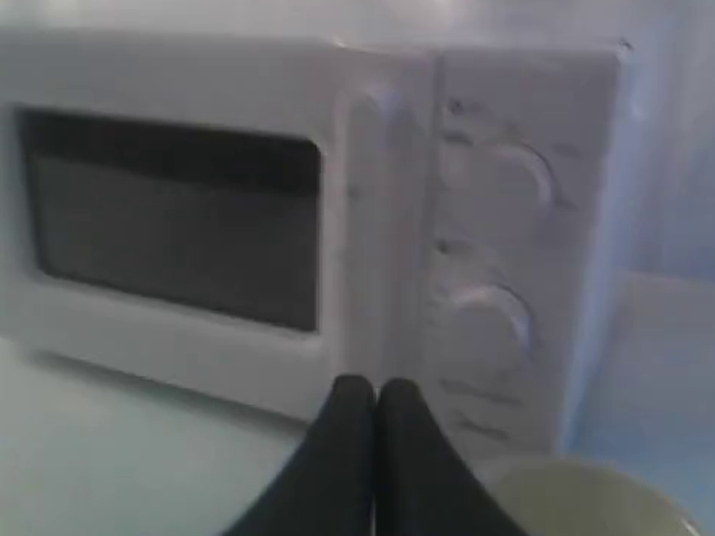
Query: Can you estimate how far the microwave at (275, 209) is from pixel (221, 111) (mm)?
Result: around 61 millimeters
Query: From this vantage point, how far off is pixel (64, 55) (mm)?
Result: around 429 millimeters
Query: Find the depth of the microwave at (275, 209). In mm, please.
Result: around 415 millimeters
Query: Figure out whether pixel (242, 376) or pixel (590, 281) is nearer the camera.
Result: pixel (590, 281)
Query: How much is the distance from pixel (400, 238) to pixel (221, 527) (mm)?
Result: around 179 millimeters
